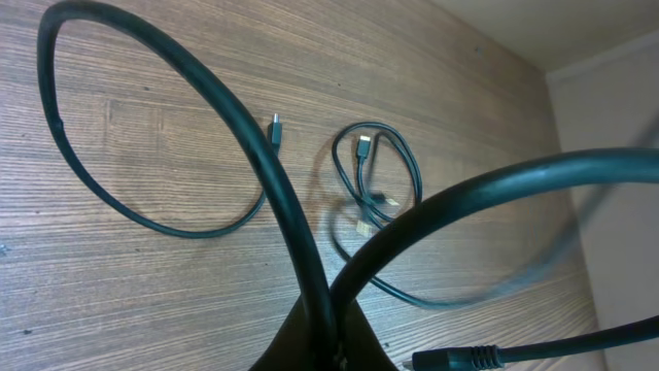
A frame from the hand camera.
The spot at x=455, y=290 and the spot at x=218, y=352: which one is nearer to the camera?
the spot at x=218, y=352
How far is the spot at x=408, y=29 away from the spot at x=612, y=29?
roughly 0.504 metres
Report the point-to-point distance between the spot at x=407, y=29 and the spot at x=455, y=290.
roughly 0.396 metres
